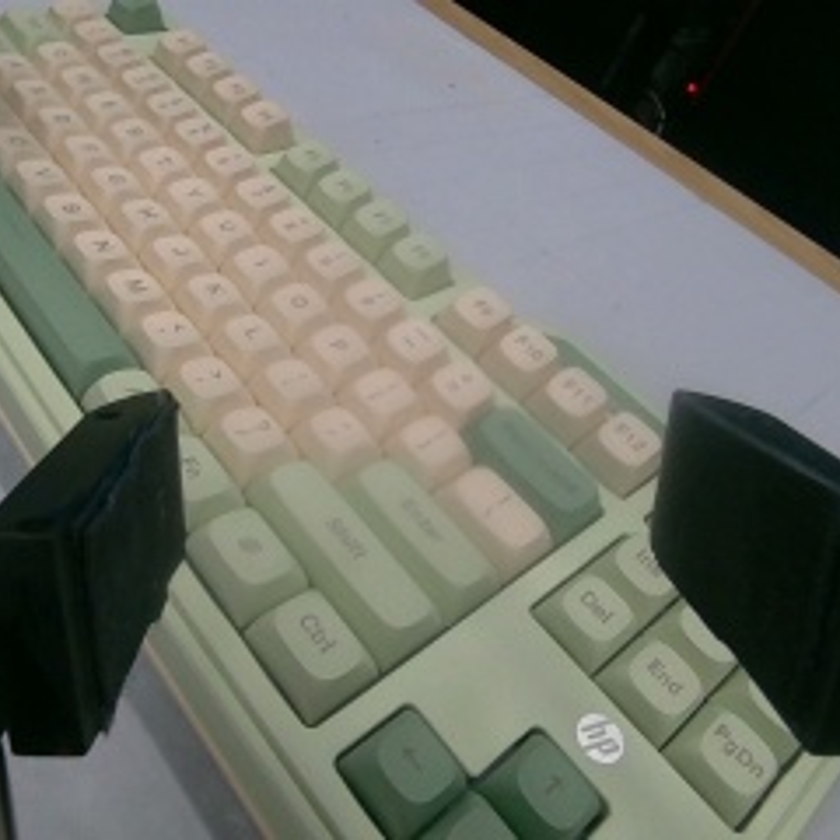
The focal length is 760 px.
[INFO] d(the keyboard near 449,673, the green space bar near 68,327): 4.8 in.
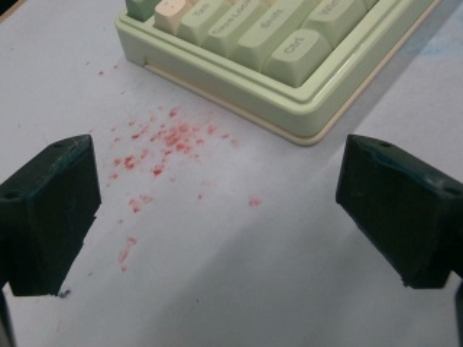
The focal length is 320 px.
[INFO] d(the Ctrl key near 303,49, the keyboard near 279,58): 0.4 in.
